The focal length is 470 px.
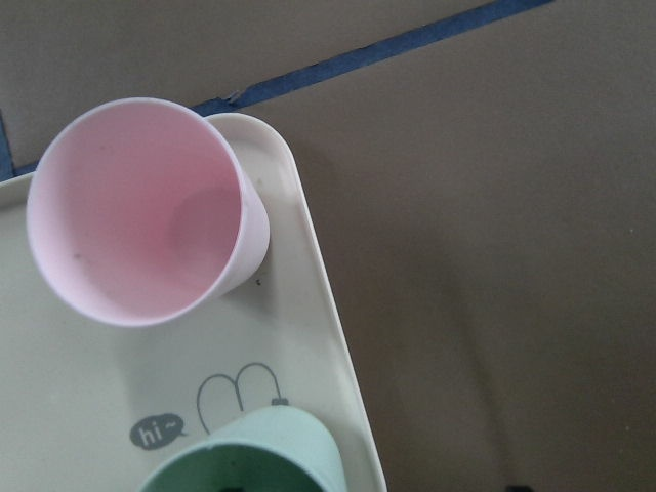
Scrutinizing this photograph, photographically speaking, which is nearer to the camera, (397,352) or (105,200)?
(105,200)

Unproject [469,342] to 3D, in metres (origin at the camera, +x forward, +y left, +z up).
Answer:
(0.230, -0.068, -0.048)

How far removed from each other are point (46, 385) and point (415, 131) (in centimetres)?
23.1

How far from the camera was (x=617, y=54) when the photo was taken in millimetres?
236

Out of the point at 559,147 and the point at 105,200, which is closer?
the point at 105,200

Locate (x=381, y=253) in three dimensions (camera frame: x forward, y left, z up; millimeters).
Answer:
(237, -26, -5)

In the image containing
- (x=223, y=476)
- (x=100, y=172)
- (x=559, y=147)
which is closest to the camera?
(x=100, y=172)

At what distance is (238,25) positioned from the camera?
0.832ft

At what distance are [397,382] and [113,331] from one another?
147mm

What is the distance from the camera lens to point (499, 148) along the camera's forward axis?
0.237 metres

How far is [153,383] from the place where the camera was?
0.240 metres

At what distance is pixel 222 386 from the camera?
237 millimetres

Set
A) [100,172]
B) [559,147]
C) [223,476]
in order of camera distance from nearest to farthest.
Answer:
[100,172] < [223,476] < [559,147]

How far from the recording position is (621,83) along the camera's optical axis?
0.234 meters

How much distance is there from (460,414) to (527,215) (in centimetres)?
10.2

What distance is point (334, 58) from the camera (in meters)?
0.248

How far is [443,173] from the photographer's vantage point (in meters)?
0.238

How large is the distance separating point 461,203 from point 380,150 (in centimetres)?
4.9

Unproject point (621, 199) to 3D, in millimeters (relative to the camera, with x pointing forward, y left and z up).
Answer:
(230, -142, 22)

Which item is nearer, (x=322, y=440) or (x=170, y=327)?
(x=322, y=440)

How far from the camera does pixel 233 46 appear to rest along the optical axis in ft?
0.830

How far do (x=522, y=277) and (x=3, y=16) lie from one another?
1.034 feet

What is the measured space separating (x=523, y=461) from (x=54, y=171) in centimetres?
23.5
